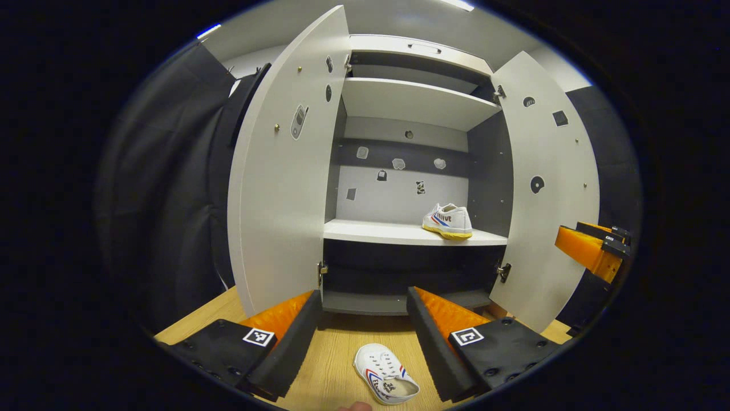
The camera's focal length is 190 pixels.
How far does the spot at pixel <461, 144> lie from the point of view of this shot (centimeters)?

Approx. 60.5 cm.

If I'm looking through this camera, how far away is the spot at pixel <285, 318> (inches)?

Approx. 3.6 in.

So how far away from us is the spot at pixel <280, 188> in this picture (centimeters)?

Approx. 18.1 cm.

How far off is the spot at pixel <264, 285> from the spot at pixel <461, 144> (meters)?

Approx. 0.762 m.

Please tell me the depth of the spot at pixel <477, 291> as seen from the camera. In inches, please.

Approx. 16.5 in.

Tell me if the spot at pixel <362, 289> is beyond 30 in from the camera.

No.

